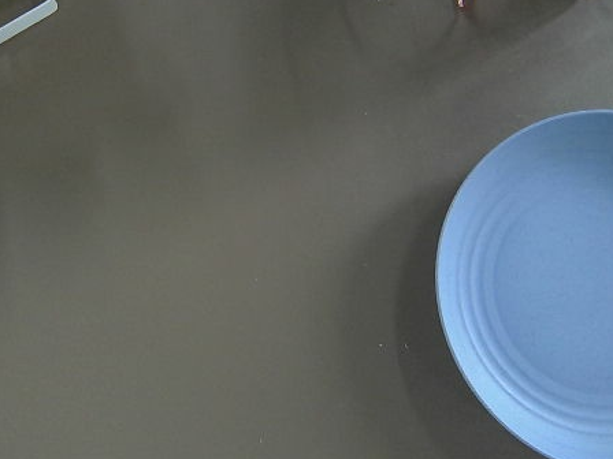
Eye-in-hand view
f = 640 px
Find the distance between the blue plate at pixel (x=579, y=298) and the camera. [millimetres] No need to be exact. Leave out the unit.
430
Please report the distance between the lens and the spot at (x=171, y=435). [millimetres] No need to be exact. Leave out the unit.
397
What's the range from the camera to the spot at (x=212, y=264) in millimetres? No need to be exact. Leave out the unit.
414
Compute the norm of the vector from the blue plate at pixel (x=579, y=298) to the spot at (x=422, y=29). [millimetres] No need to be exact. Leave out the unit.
209
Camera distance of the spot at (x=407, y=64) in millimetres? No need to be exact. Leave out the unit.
445
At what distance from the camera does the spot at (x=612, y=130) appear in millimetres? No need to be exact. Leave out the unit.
428
